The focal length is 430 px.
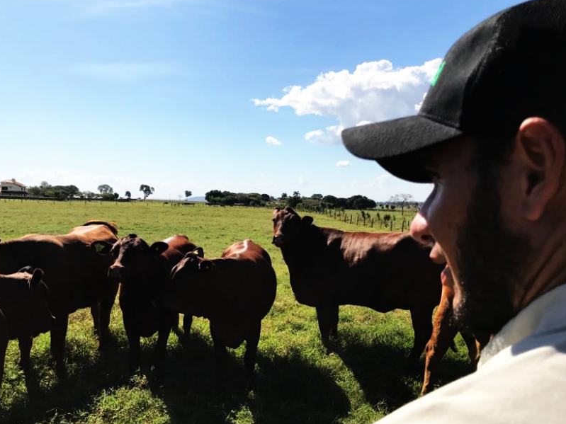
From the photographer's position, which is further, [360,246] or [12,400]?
[360,246]

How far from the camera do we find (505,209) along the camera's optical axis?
923 millimetres

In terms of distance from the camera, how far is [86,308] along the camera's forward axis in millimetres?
9292

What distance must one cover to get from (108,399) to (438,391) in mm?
5708

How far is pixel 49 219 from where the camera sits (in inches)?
1177

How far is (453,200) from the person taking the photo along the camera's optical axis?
1.04 meters

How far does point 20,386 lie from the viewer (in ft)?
18.8

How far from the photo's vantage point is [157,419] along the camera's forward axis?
5015 millimetres

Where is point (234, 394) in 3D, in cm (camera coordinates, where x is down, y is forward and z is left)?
(235, 559, 62)

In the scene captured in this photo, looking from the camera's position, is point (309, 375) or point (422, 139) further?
point (309, 375)

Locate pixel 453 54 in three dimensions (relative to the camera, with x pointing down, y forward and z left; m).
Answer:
(-0.38, 1.03, -0.41)

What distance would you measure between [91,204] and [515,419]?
232 feet

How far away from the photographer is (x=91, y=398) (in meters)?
5.49

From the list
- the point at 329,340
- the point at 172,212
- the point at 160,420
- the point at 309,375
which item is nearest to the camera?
the point at 160,420

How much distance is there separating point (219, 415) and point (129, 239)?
2.74m

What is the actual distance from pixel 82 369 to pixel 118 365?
0.48 m

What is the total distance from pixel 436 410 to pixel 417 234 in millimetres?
627

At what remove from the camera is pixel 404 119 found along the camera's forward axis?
1.12 metres

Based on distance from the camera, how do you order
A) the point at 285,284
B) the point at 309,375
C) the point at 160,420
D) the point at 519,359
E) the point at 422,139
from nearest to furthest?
the point at 519,359, the point at 422,139, the point at 160,420, the point at 309,375, the point at 285,284

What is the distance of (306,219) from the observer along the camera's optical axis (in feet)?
26.6

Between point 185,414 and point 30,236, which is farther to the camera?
point 30,236

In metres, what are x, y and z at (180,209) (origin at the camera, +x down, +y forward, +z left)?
(-0.27, 57.12, 13.35)

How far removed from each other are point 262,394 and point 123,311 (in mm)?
2362
